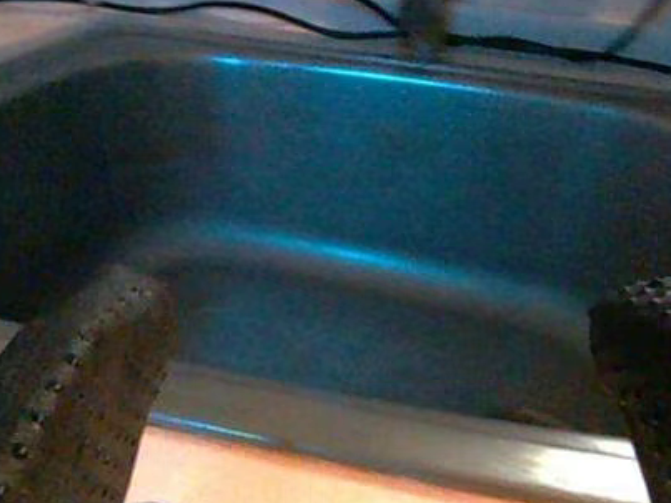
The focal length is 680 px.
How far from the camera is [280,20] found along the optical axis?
1.868ft

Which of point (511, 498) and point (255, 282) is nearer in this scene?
point (511, 498)

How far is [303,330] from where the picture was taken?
493 mm

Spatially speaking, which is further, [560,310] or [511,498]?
[560,310]

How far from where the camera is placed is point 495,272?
20.79 inches

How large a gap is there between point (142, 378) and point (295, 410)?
0.094 metres

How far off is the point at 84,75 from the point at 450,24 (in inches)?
11.54

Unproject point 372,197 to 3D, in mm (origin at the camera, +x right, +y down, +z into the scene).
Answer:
(29, -43, 531)

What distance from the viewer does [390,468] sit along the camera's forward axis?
0.163 m

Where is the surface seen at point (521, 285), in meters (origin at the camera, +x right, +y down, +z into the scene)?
(0.146, 0.026, 0.523)

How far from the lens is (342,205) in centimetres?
53.8

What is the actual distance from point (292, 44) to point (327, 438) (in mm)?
422

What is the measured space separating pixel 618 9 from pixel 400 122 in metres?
0.201

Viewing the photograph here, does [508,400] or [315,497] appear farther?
[508,400]

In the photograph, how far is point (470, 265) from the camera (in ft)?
1.747

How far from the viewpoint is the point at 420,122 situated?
0.500 m

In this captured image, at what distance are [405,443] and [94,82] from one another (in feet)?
1.262

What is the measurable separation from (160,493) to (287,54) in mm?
418

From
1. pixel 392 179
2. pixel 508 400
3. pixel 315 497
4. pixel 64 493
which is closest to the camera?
pixel 64 493

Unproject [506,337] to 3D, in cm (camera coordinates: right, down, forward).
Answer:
(12.8, 6.4, 50.1)

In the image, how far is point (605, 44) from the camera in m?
0.535

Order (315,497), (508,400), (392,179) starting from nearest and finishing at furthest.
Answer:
(315,497) < (508,400) < (392,179)

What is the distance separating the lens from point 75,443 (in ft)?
0.230
